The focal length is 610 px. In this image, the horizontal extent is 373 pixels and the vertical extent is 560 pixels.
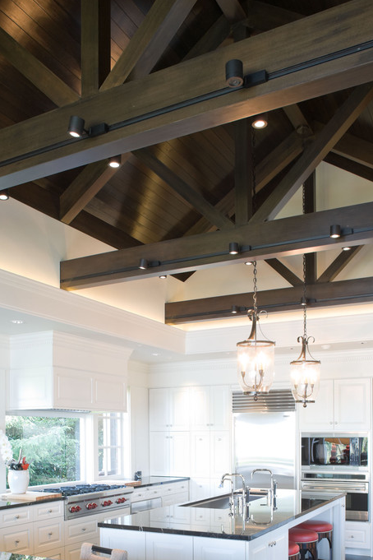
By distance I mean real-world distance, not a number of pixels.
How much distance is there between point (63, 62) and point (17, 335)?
9.13ft

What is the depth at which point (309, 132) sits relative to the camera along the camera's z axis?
22.4ft

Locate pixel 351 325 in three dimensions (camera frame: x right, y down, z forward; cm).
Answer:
(193, 53, 715)

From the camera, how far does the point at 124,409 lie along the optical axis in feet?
23.9

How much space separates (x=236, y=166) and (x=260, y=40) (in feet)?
8.82

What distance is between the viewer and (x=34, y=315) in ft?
17.9

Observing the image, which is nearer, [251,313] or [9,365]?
[251,313]

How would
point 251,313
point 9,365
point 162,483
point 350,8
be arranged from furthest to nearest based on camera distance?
point 162,483 → point 9,365 → point 251,313 → point 350,8

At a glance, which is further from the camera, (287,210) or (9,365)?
(287,210)

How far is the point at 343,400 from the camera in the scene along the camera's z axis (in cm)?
781

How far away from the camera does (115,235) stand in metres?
7.02

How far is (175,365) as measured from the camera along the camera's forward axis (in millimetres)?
8908

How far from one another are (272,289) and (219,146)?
2.07 meters

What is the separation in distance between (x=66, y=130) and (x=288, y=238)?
7.05 ft

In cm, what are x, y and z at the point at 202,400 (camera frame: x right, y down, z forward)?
(23, 172, 867)

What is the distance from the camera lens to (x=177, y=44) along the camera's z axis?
546 centimetres

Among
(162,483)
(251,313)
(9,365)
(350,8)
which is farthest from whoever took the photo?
(162,483)

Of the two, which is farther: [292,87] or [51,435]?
[51,435]

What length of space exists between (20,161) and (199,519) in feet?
9.54

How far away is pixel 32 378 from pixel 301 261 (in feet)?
12.5

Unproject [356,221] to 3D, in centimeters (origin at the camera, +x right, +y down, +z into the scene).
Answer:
(121, -41, 436)

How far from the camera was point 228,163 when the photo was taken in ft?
23.5

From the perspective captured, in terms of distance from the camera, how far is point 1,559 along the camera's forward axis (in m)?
3.08
